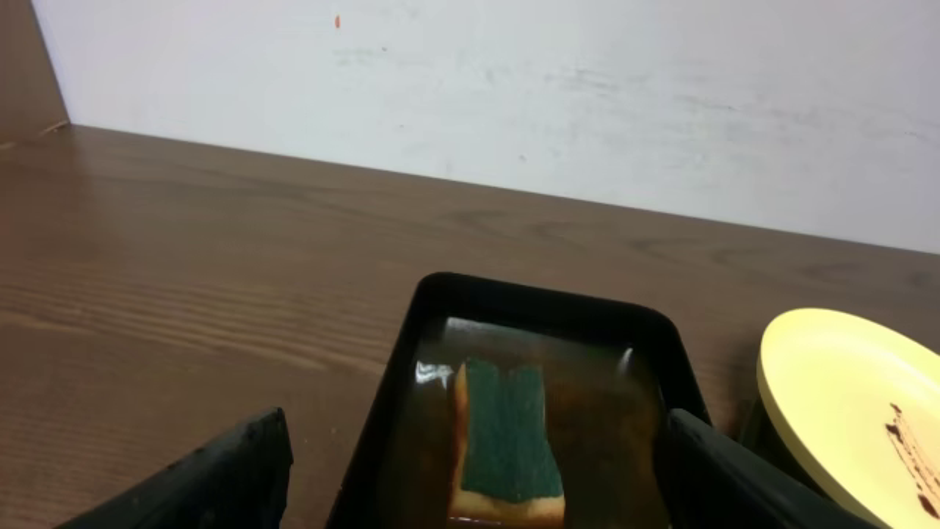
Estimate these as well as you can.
If you were aiming the camera, would you swing it right or left to put the yellow plate at [840, 368] dead centre? -> Right.
Which side, right or left, should the arm veer to avoid clipping the yellow plate at [840, 368]? -> Left.
